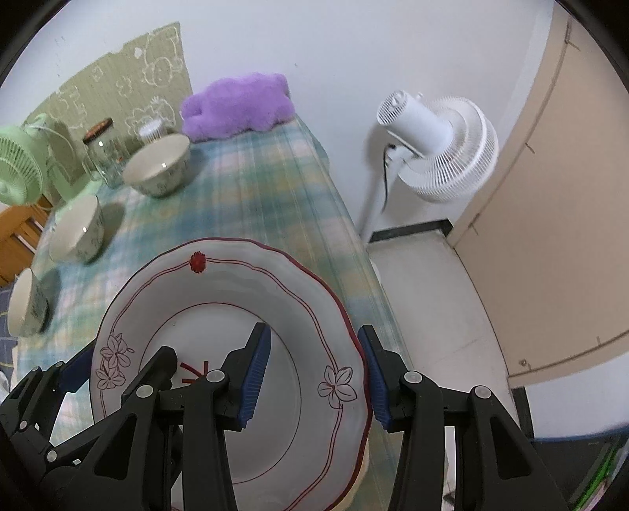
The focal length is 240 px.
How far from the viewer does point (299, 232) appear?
30.1 centimetres

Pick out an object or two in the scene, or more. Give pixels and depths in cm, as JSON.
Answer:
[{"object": "white standing fan", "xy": [440, 149], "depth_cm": 42.7}]

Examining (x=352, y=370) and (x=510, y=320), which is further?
(x=510, y=320)

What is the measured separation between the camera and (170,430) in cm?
6.1

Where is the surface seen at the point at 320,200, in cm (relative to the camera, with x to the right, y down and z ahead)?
(1.1, -9.5, 32.7)

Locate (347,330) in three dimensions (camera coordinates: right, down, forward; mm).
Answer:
(15, 26, 101)

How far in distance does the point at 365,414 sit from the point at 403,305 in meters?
1.02

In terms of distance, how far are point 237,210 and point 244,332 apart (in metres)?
0.23

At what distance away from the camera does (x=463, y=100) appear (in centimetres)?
37.2

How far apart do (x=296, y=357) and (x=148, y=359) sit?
10.4 cm

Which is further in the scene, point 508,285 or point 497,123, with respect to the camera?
point 508,285

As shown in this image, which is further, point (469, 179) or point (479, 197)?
point (479, 197)

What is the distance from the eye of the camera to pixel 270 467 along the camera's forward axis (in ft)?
0.31

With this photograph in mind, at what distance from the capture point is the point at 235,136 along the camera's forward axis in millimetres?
417

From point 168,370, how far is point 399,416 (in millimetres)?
125

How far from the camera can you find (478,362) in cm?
87.5

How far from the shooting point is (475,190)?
407mm

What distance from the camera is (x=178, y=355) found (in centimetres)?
12.6
